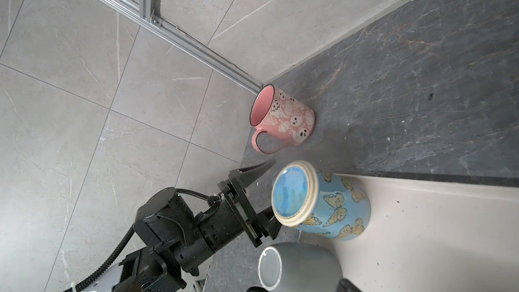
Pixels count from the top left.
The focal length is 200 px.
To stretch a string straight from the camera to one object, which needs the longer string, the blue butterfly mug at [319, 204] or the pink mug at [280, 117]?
the pink mug
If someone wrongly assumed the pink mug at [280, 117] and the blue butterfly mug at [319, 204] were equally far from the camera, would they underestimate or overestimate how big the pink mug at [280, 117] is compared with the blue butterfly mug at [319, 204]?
underestimate
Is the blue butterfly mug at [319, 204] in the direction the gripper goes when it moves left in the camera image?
no
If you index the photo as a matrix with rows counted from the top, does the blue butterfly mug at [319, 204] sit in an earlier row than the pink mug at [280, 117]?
no
